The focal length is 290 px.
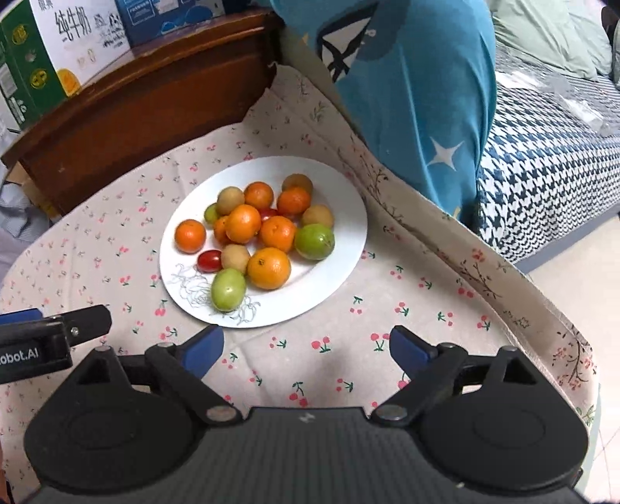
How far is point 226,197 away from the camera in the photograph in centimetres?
25.1

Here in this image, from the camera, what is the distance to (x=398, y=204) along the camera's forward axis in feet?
0.681

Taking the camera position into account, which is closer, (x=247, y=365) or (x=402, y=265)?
(x=247, y=365)

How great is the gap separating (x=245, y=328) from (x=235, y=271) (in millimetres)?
46

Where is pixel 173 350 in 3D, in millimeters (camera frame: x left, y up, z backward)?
(49, -33, -96)

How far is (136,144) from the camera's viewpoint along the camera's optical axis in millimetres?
364

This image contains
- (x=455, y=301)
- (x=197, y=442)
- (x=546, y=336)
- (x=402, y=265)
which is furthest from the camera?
(x=402, y=265)

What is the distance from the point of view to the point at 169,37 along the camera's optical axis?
0.323 m

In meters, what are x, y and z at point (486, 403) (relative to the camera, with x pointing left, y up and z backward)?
(-0.043, -0.034, -0.052)

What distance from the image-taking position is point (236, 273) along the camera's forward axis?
21.9cm

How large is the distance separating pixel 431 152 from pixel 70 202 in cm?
54.6

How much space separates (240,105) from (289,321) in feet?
1.092

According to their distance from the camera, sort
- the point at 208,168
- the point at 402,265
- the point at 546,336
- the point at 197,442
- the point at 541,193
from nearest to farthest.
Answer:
the point at 197,442 → the point at 546,336 → the point at 402,265 → the point at 541,193 → the point at 208,168

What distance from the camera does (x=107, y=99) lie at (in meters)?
0.286

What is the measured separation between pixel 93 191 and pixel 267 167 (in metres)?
0.329

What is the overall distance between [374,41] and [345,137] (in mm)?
110

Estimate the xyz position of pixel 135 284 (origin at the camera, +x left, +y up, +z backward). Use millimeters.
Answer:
(177, -25, -263)

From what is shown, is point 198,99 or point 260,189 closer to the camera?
point 260,189

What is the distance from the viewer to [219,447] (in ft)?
0.146

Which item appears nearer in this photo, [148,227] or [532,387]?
[532,387]

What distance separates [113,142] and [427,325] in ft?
1.547

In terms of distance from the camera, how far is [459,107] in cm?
13.3

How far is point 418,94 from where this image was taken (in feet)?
0.448
